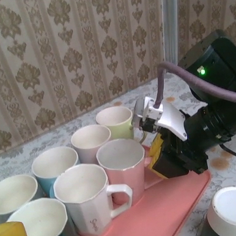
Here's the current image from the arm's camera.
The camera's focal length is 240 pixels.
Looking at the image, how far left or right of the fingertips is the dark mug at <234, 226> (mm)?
116 mm to the right
